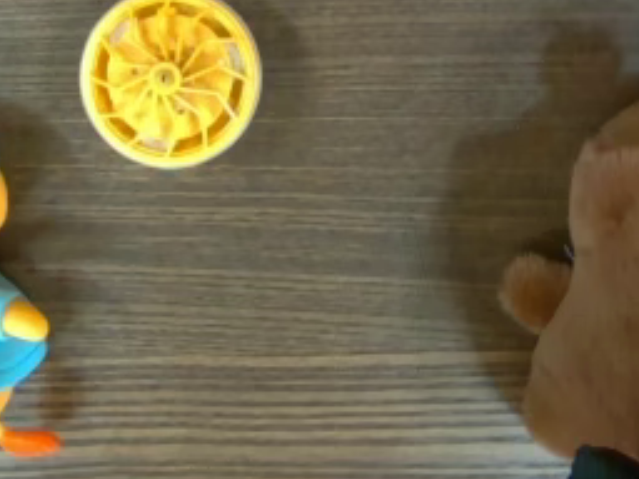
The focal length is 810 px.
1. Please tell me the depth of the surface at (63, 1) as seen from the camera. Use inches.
9.4
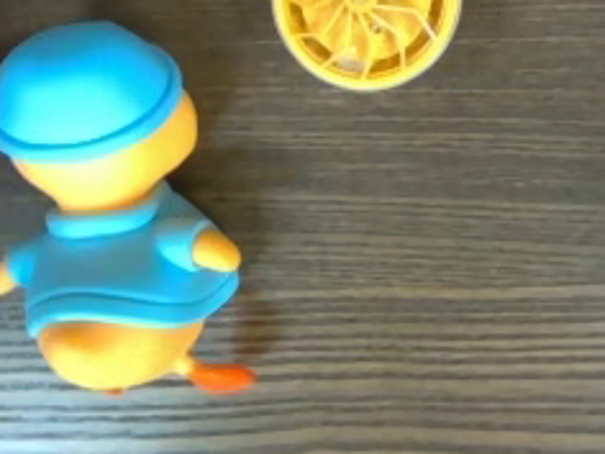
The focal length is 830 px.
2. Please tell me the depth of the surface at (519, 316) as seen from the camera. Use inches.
10.2
